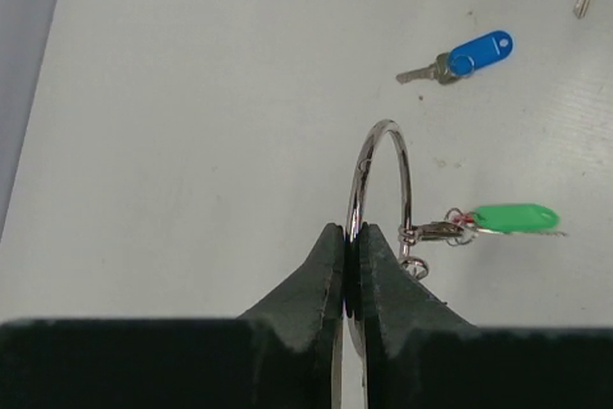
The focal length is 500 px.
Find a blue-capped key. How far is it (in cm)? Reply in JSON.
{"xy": [488, 49], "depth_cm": 36.5}
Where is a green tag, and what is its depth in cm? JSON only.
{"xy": [525, 217], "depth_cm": 35.1}
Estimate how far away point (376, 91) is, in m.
0.41
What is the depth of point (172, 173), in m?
0.49
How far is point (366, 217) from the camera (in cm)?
40.3
